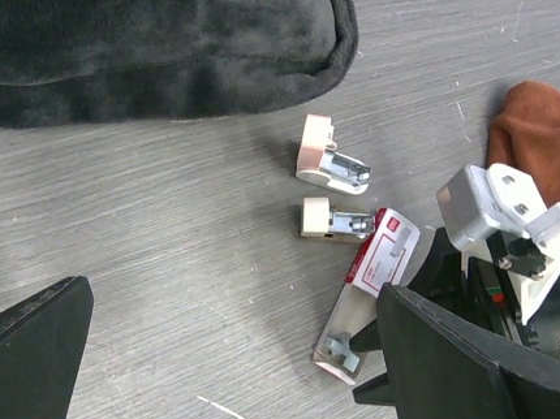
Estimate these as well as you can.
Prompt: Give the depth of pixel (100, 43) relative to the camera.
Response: about 24.4 centimetres

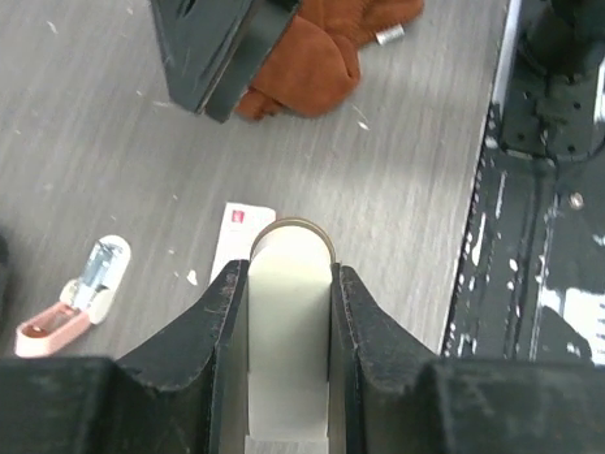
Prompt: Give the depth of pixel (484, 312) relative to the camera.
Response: about 38.0 centimetres

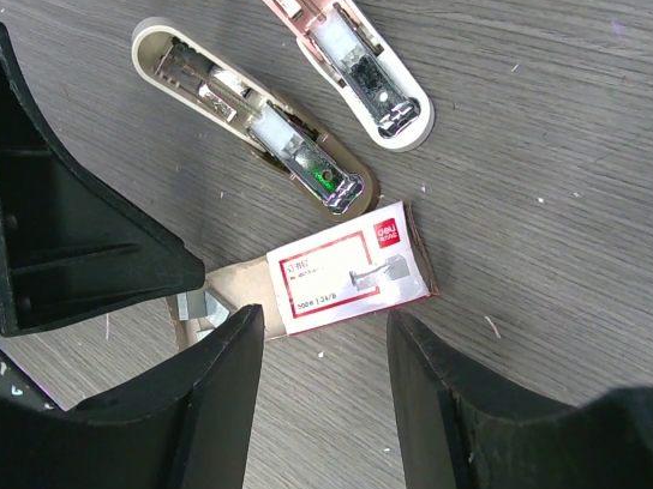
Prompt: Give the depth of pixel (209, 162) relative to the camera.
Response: about 24.5 centimetres

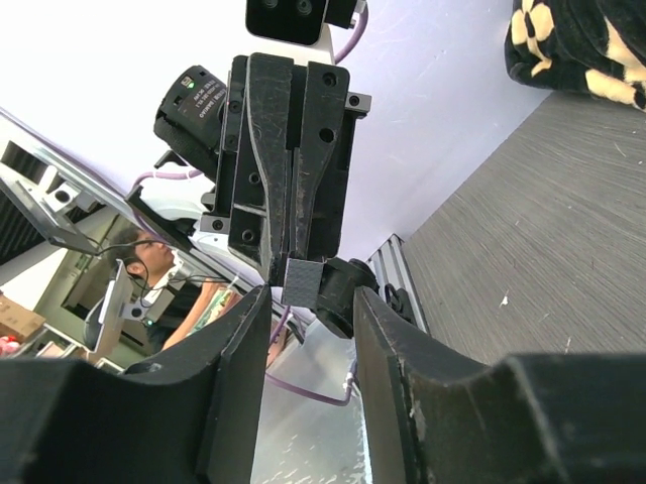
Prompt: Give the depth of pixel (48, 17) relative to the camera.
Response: about 65.9 centimetres

